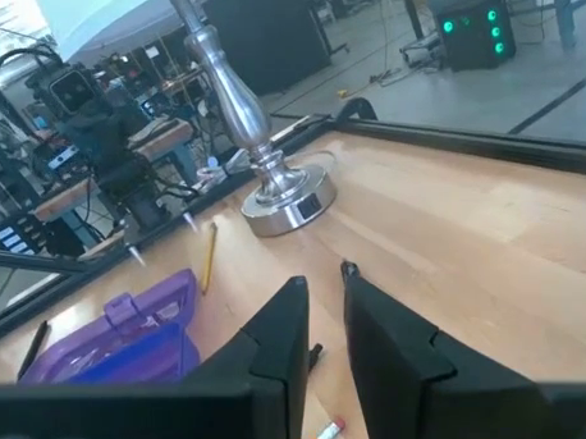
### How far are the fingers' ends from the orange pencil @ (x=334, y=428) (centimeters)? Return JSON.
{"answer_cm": 18.3}

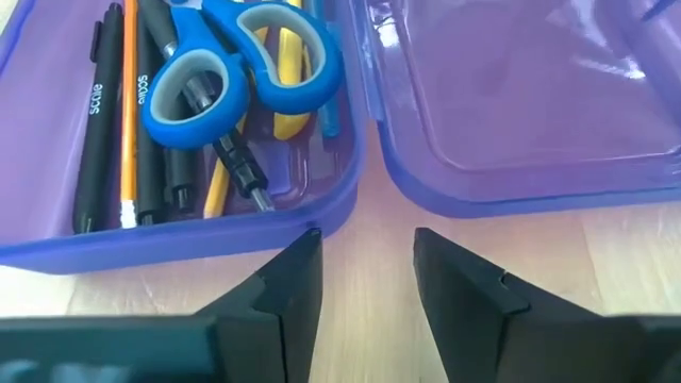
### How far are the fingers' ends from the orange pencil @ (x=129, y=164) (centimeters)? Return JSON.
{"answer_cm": 10.7}

